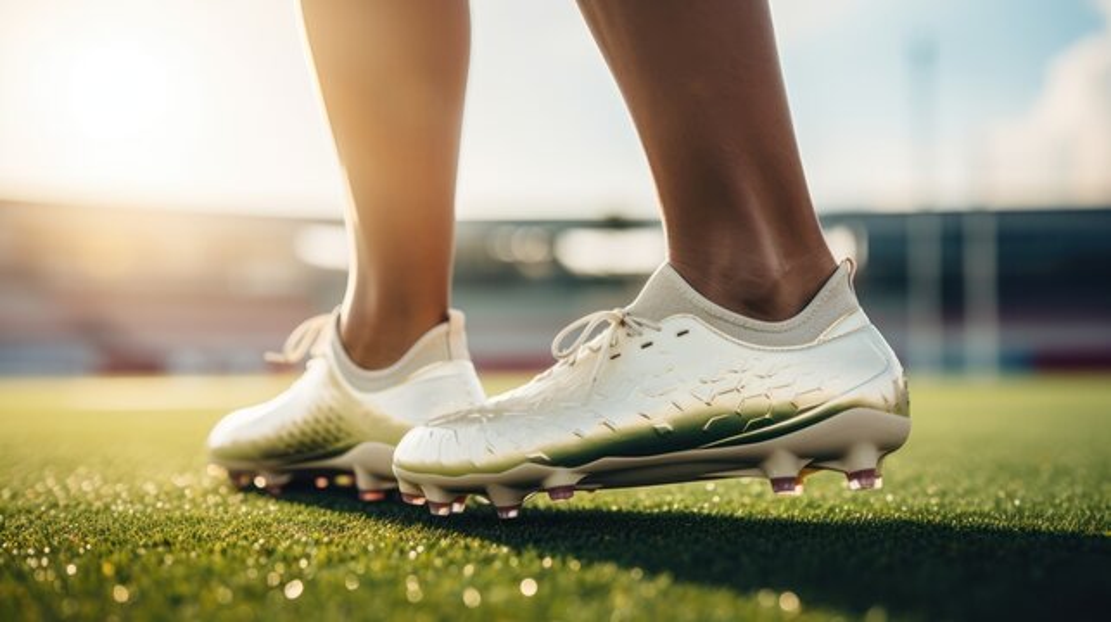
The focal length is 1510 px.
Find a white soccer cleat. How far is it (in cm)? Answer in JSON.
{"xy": [678, 406], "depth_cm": 80.4}
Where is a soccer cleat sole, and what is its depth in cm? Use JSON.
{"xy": [764, 460], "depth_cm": 80.3}
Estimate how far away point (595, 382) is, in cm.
83.4
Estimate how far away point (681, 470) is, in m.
0.811
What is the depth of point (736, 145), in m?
0.804
